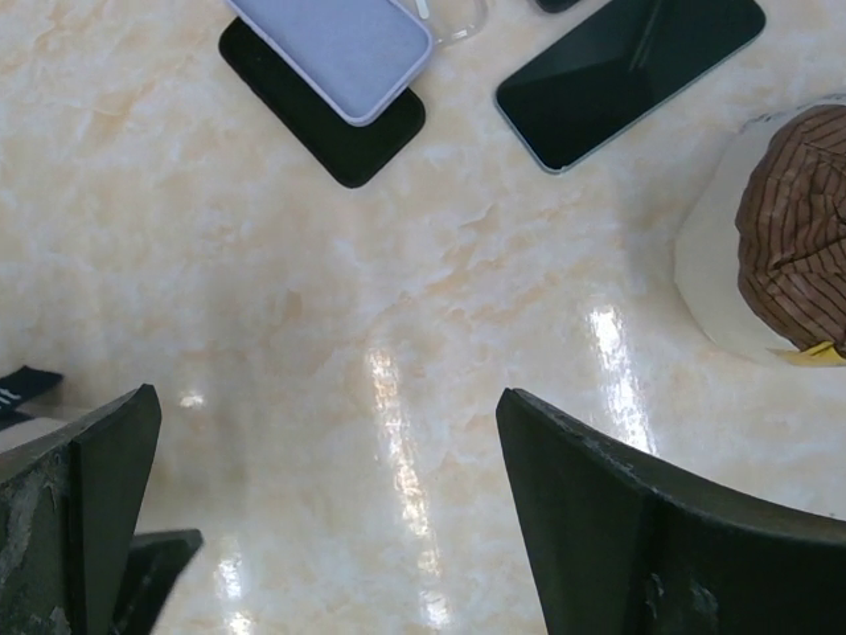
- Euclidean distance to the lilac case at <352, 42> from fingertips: 12.0in
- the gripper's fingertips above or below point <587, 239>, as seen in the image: below
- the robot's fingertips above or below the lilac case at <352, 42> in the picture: below
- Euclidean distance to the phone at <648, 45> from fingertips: 13.1in
